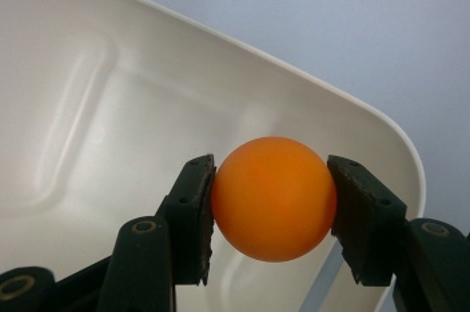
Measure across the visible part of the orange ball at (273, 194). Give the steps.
Physical size ≈ 3.9 cm
Edge pixels: (273, 138), (273, 260)
Size in pixels = 260 - 138 = 122 px
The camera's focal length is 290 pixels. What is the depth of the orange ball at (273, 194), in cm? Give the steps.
Distance from the camera = focal length · physical size / size in pixels = 290 · 3.9 / 122 = 9.3 cm
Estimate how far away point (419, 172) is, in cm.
10.2
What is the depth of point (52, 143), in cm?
25.9
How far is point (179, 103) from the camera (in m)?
0.251
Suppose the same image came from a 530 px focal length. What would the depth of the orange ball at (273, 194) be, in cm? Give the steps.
Distance from the camera = focal length · physical size / size in pixels = 530 · 3.9 / 122 = 16.9 cm
